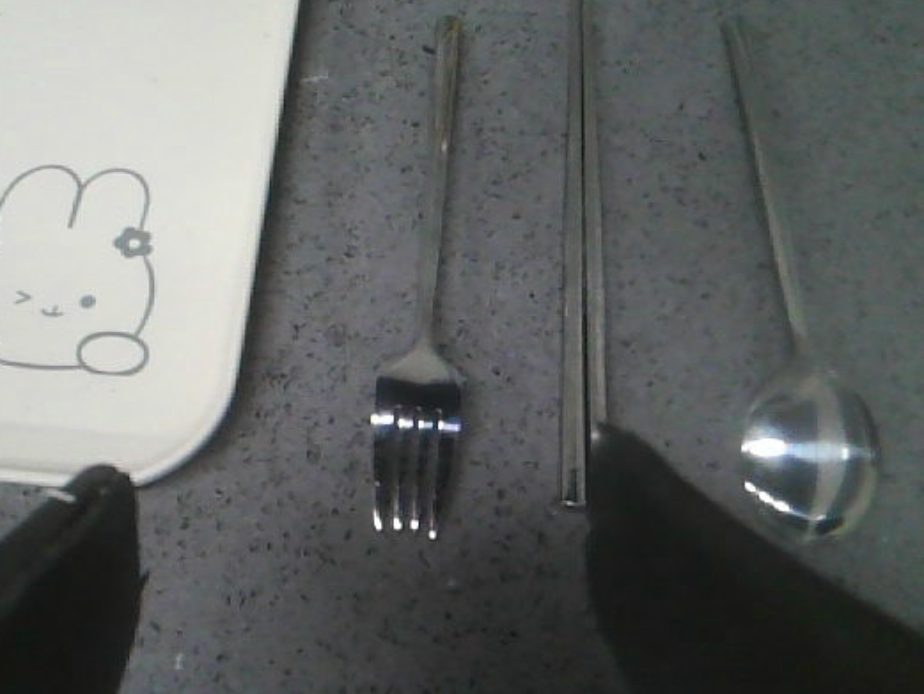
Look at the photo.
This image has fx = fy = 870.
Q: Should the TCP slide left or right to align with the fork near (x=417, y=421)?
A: right
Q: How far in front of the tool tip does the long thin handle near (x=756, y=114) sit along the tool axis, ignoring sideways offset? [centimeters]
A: 20cm
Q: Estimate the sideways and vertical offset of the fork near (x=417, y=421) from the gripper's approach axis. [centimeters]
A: right by 1cm; down by 5cm
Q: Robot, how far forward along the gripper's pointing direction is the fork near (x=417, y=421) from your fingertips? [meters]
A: 0.12m
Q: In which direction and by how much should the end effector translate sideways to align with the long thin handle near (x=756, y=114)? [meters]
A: right by 0.13m
